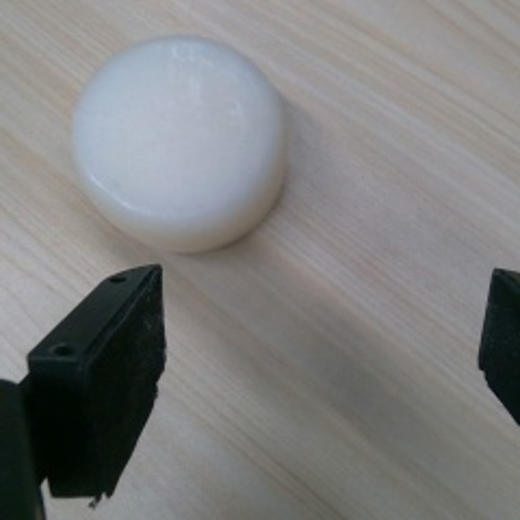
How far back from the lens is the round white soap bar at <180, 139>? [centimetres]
Somewhere near 13.5 cm.
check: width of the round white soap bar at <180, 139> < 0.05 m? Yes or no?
no
